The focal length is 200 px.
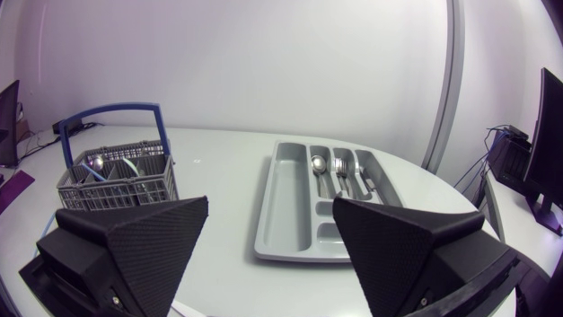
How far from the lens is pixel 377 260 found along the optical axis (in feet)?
0.208

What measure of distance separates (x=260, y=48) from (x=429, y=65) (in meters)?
0.725

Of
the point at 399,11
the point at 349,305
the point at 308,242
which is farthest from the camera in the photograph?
the point at 399,11

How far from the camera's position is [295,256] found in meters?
0.260

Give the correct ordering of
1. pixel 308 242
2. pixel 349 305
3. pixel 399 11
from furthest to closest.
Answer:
pixel 399 11 > pixel 308 242 > pixel 349 305

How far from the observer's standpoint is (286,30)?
2.044 ft

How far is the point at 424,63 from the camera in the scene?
648 mm

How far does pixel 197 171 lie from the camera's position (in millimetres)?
492

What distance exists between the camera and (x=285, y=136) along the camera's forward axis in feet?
2.534

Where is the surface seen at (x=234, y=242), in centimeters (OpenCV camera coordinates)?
(-7.5, 13.9, 30.9)

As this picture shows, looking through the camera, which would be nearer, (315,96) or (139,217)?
(139,217)

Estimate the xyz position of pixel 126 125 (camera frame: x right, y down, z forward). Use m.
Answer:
(-0.757, -0.155, 0.778)

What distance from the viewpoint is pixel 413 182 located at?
1.689ft

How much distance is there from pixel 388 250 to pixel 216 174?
47.7cm

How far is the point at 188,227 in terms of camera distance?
0.076 m

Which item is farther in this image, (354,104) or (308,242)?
(354,104)

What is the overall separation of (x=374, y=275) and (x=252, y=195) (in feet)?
1.255

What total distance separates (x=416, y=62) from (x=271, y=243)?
861mm

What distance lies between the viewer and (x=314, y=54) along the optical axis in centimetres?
66.3

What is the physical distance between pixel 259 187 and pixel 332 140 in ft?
1.365

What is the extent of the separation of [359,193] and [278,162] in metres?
0.229

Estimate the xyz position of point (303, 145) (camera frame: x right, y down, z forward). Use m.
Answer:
(0.059, -0.036, 0.554)
